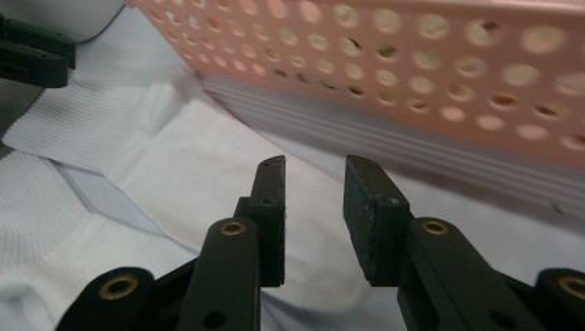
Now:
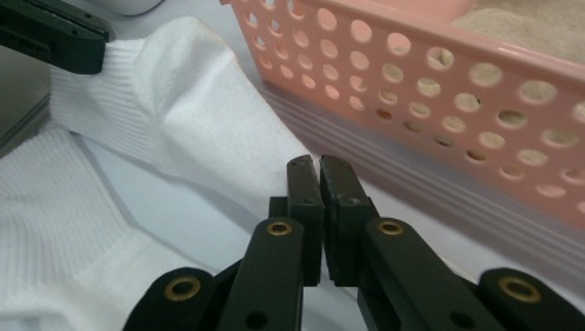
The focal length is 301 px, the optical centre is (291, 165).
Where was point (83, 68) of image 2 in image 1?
moved
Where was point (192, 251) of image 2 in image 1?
[140, 222]
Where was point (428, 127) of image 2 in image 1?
[312, 76]
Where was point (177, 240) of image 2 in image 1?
[128, 215]
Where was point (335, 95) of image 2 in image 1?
[243, 68]
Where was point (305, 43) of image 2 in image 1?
[199, 25]
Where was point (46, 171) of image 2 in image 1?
[21, 181]
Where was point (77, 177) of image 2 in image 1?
[46, 180]
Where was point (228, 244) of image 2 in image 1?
[169, 211]
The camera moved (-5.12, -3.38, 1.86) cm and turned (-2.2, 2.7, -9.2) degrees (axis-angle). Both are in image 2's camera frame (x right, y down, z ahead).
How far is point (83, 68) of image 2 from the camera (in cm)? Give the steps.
Same point in image 1: it moved, so can't triangulate
Estimated depth ≈ 14.0 cm
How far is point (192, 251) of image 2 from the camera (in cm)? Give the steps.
Same point in image 1: (140, 222)
Lens distortion: small
Without the rotation = (140, 222) rotated by (2.2, -2.7, 9.2) degrees = (116, 185)
Parallax in x = 116 − 192 = -76 px
Pixels from centre = 116 − 291 = -175 px
Depth = (focal length × move right − pixels from centre × move ahead) ÷ parallax = (301 × (-5.12) − (-175) × 1.86) ÷ (-76) = (-1541.12 − (-325.5)) ÷ (-76) = -1215.62 ÷ (-76) = 16.0 cm
